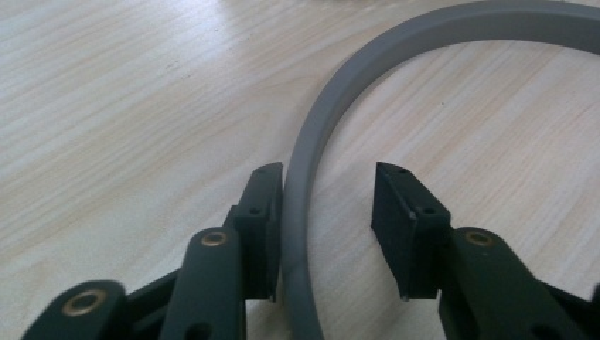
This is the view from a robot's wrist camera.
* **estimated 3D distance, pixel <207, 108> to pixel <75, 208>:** 2.4 inches
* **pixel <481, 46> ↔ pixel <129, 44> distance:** 6.7 inches
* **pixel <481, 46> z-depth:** 5.8 inches
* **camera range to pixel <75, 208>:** 4.4 inches
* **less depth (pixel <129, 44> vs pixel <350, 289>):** Pixel <350, 289>
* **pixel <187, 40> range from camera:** 5.8 inches
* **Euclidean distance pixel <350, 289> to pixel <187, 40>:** 5.2 inches
